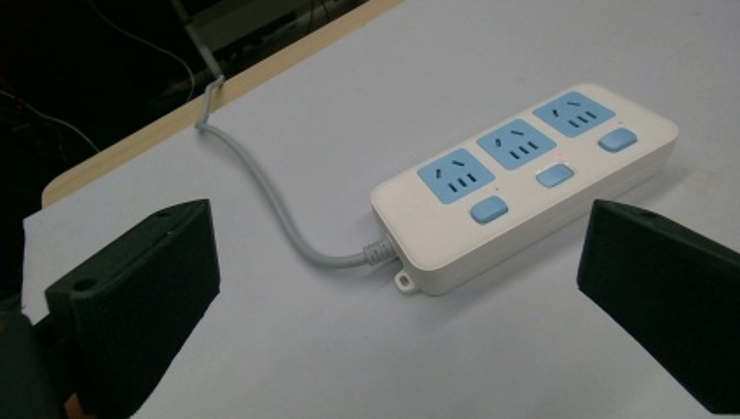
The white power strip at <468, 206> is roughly 7 cm across.
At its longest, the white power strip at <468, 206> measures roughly 16 cm.
